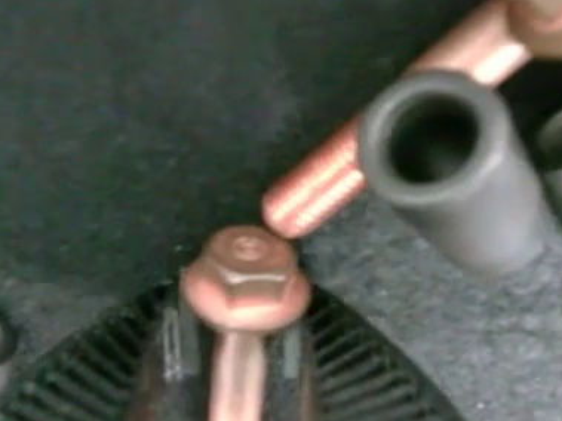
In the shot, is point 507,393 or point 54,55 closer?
point 54,55

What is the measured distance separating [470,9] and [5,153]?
0.08m

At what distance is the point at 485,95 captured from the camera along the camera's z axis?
75mm

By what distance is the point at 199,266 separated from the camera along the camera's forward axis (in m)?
0.11

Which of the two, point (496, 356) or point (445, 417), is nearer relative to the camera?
point (445, 417)

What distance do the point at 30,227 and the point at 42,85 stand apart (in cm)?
2.6

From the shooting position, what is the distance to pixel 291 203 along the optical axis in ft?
0.34

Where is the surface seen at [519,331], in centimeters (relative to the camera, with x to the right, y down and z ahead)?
(4.2, 2.1, 12.1)

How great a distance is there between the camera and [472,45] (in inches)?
3.51

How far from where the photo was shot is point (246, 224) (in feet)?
0.38

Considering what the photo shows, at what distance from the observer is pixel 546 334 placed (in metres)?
0.12

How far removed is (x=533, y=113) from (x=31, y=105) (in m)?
0.08

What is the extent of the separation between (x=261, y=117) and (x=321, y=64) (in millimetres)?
12

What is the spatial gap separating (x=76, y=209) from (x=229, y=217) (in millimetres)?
26

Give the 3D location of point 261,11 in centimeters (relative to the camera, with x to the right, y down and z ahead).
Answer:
(-0.3, -2.9, 9.9)

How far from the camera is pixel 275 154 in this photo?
0.359 ft

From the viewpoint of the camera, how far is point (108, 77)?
0.10 m

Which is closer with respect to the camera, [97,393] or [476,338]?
[97,393]

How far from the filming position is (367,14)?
9.9cm

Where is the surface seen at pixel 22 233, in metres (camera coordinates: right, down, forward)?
(-0.045, 0.004, 0.116)

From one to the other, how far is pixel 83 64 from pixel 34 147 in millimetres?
17
